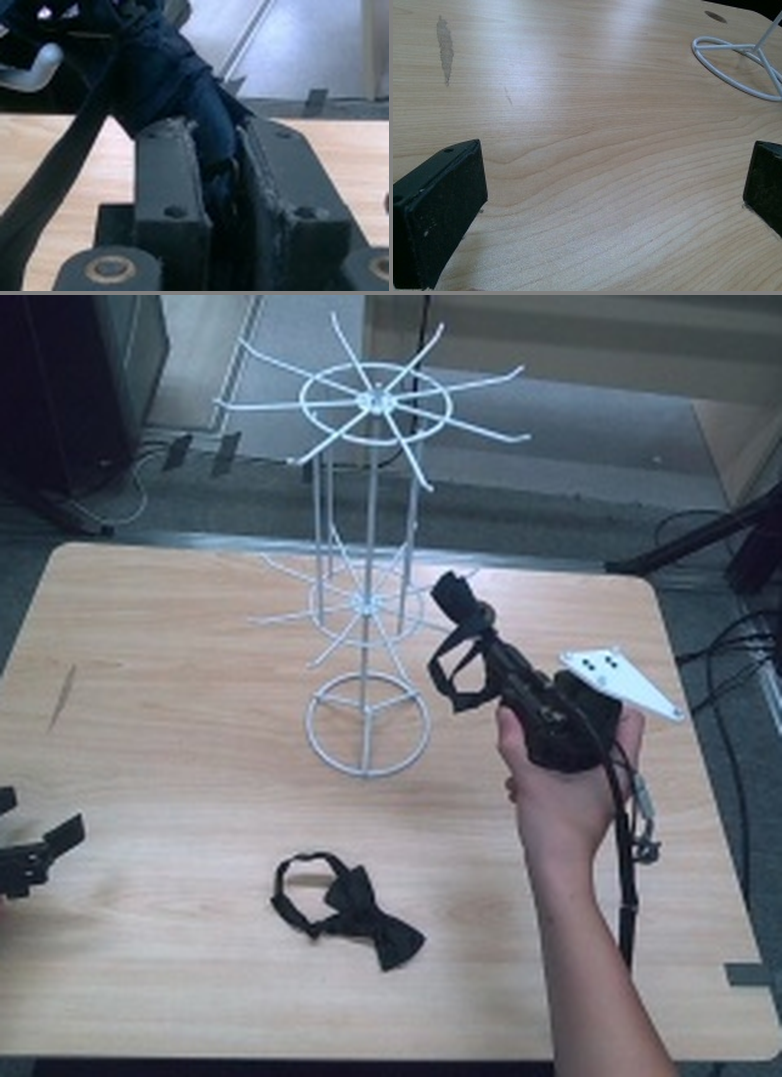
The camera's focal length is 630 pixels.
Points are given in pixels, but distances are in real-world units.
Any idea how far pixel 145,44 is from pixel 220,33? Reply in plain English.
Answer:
The actual distance between pixel 145,44 and pixel 220,33 is close to 2.07 metres.
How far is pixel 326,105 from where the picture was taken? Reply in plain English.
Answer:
The depth of pixel 326,105 is 1.66 metres.
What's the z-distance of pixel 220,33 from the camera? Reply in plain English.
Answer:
The picture puts pixel 220,33 at a depth of 2.15 metres.
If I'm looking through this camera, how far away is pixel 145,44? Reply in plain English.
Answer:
The camera depth at pixel 145,44 is 0.12 metres.
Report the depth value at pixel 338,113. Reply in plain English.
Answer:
The camera's distance to pixel 338,113 comes out to 1.62 metres.
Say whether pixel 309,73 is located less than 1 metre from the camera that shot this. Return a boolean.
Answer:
False
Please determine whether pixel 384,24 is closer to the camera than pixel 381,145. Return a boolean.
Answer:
False
